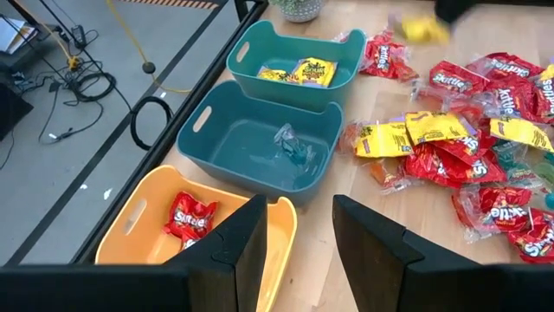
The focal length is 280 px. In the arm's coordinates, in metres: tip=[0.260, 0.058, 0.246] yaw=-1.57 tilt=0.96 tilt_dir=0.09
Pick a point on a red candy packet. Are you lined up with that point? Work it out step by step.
Red candy packet: pixel (191, 215)
Spot straight below the gripper: (319, 301)
Error right in the image ≈ -0.161 m
Error up in the image ≈ 0.104 m
Image right, in the arm's axes = (cos(yaw), sin(yaw)) = (cos(-1.57), sin(-1.57)) = (0.001, -1.000)
Image up, in the arm's axes = (-sin(yaw), cos(yaw)) = (1.000, 0.001)
Move = error right · image right + error up · image up = -0.161 · (0.001, -1.000) + 0.104 · (1.000, 0.001) = (0.104, 0.161) m
New position = tip + move = (0.260, 0.058) + (0.104, 0.161) = (0.364, 0.219) m
Length of the move = √(0.104² + 0.161²) = 0.192 m
Lined up (within 0.02 m)? 0.192 ≥ 0.02, so no
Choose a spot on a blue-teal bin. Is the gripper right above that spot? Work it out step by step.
Blue-teal bin: pixel (231, 147)
Spot straight below the gripper: (319, 301)
Error right in the image ≈ -0.122 m
Error up in the image ≈ 0.224 m
Image right, in the arm's axes = (cos(yaw), sin(yaw)) = (cos(-1.57), sin(-1.57)) = (0.001, -1.000)
Image up, in the arm's axes = (-sin(yaw), cos(yaw)) = (1.000, 0.001)
Move = error right · image right + error up · image up = -0.122 · (0.001, -1.000) + 0.224 · (1.000, 0.001) = (0.224, 0.122) m
New position = tip + move = (0.260, 0.058) + (0.224, 0.122) = (0.484, 0.180) m
Length of the move = √(0.224² + 0.122²) = 0.255 m
Lined up (within 0.02 m)? 0.255 ≥ 0.02, so no
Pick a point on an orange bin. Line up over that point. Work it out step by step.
Orange bin: pixel (135, 243)
Spot straight below the gripper: (319, 301)
Error right in the image ≈ -0.223 m
Error up in the image ≈ 0.065 m
Image right, in the arm's axes = (cos(yaw), sin(yaw)) = (cos(-1.57), sin(-1.57)) = (0.001, -1.000)
Image up, in the arm's axes = (-sin(yaw), cos(yaw)) = (1.000, 0.001)
Move = error right · image right + error up · image up = -0.223 · (0.001, -1.000) + 0.065 · (1.000, 0.001) = (0.065, 0.223) m
New position = tip + move = (0.260, 0.058) + (0.065, 0.223) = (0.325, 0.281) m
Length of the move = √(0.065² + 0.223²) = 0.232 m
Lined up already (within 0.02 m)? 0.232 ≥ 0.02, so no
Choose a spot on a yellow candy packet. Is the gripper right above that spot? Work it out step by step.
Yellow candy packet: pixel (431, 126)
Spot straight below the gripper: (319, 301)
Error right in the image ≈ 0.173 m
Error up in the image ≈ 0.212 m
Image right, in the arm's axes = (cos(yaw), sin(yaw)) = (cos(-1.57), sin(-1.57)) = (0.001, -1.000)
Image up, in the arm's axes = (-sin(yaw), cos(yaw)) = (1.000, 0.001)
Move = error right · image right + error up · image up = 0.173 · (0.001, -1.000) + 0.212 · (1.000, 0.001) = (0.212, -0.173) m
New position = tip + move = (0.260, 0.058) + (0.212, -0.173) = (0.472, -0.115) m
Length of the move = √(0.212² + (-0.173)²) = 0.274 m
Lined up (within 0.02 m)? 0.274 ≥ 0.02, so no
